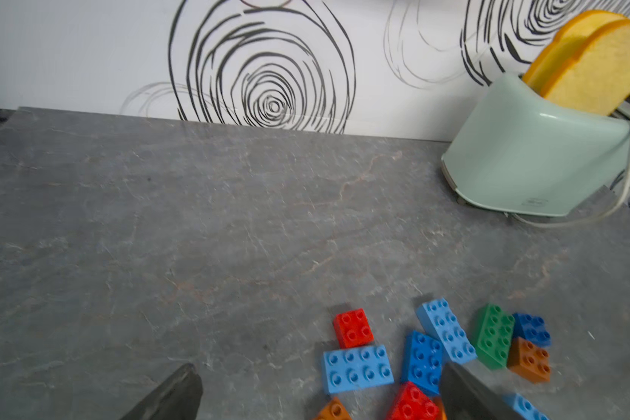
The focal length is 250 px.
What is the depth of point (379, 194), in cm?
40.8
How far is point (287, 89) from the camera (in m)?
0.455
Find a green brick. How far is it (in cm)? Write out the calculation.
Location: (495, 323)
Edges: (486, 365), (498, 306)
Size in pixels = sqrt((498 - 486)^2 + (365 - 306)^2) = 60 px
Physical size ≈ 6.8 cm
Distance = focal length * physical size / size in pixels = 250 * 6.8 / 60 = 28.3 cm
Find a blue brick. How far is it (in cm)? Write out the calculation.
Location: (357, 369)
Edges: (323, 374), (389, 362)
Size in pixels = sqrt((389 - 323)^2 + (374 - 362)^2) = 67 px
Physical size ≈ 6.4 cm
Distance = focal length * physical size / size in pixels = 250 * 6.4 / 67 = 23.9 cm
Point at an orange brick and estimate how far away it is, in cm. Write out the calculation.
Location: (528, 362)
Edges: (522, 376), (538, 347)
Size in pixels = sqrt((538 - 522)^2 + (376 - 347)^2) = 33 px
Physical size ≈ 3.6 cm
Distance = focal length * physical size / size in pixels = 250 * 3.6 / 33 = 27.3 cm
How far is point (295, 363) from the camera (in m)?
0.247
